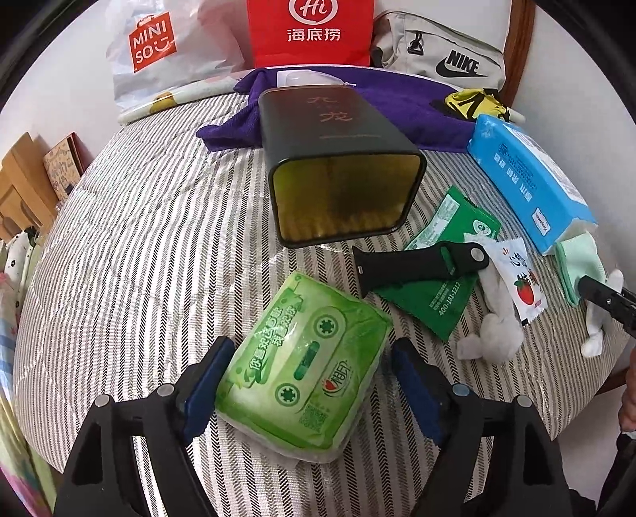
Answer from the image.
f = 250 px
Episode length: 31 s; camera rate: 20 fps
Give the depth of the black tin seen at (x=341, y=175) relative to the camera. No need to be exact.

11 centimeters

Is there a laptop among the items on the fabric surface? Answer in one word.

No

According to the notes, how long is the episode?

31 seconds

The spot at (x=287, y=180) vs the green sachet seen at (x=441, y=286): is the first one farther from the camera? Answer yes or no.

no

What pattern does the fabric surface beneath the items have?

Black and white stripes

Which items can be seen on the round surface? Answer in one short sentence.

There is a green soft pack, a dark tin, a green packet, a black strap, a blue box, a purple cloth and several bags.

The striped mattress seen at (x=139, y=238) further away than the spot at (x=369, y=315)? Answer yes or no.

yes

